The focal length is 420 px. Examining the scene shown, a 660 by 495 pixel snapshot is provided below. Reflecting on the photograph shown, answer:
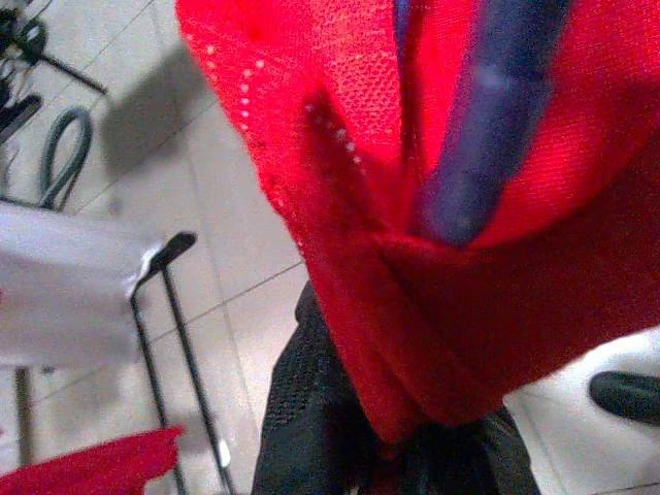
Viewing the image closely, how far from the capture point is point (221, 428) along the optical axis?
2.988ft

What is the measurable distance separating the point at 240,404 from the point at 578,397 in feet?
2.102

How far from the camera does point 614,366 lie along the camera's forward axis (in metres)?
0.626

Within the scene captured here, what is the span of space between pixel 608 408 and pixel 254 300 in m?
0.666

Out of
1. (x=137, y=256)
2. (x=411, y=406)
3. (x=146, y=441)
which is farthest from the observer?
(x=137, y=256)

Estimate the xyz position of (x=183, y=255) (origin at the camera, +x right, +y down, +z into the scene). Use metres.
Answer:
(-0.372, 0.013, 1.016)

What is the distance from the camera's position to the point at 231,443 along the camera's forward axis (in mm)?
896

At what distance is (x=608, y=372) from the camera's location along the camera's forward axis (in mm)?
623

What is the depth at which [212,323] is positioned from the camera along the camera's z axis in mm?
956

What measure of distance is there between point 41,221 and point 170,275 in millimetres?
297

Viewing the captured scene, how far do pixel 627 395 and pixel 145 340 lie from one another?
97.9cm

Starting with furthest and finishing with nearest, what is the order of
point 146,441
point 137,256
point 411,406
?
1. point 137,256
2. point 146,441
3. point 411,406

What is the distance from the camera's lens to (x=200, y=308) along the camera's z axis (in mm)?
975

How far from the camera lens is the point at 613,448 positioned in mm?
616

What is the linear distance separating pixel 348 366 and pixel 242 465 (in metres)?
0.954

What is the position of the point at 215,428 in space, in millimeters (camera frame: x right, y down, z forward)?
(-265, 393, 915)

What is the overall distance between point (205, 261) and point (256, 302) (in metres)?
0.176

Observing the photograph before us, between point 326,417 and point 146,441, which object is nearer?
point 326,417

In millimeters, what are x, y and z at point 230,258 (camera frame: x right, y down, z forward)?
(-241, 20, 957)

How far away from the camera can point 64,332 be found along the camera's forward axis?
0.875 meters

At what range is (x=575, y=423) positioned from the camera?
639mm

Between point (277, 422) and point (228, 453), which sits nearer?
point (277, 422)
